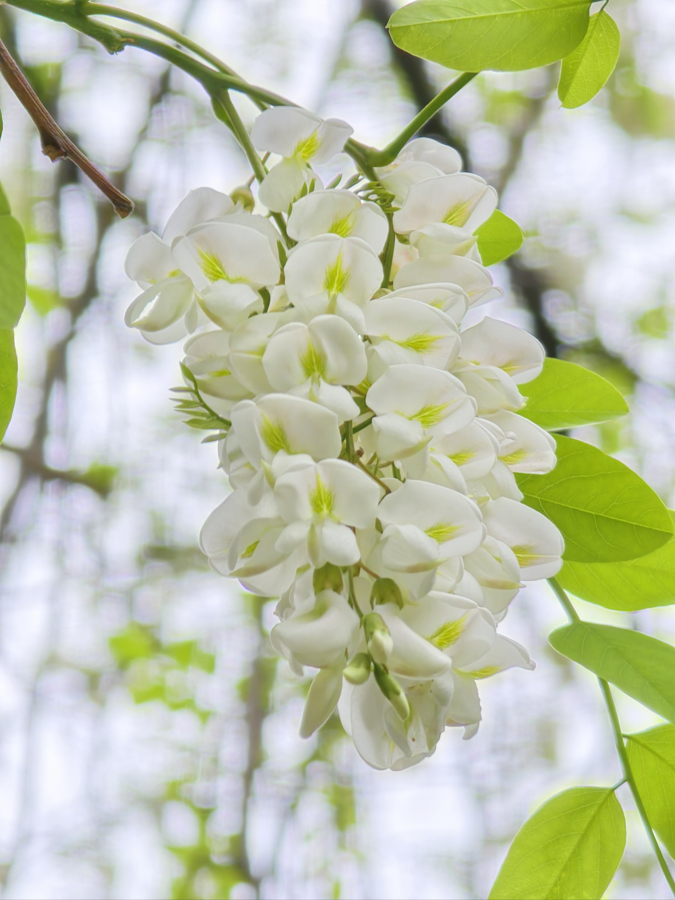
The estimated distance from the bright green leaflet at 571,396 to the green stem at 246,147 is 10.6 cm.
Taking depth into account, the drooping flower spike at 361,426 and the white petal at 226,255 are 4.3 cm apart.
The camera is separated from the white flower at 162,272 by 26.9 cm.
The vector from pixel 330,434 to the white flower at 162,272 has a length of 6.5 cm.
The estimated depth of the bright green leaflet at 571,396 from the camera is 31.6 cm.
